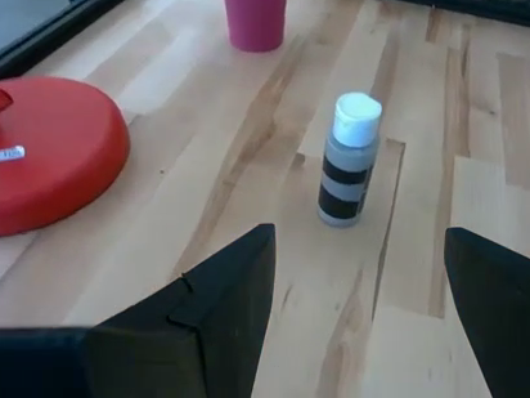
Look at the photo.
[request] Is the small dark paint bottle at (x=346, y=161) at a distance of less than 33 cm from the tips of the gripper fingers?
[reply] Yes.
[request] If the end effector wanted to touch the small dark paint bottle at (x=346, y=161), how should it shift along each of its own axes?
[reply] 0.3 cm right / 2.6 cm down / 14.4 cm forward.
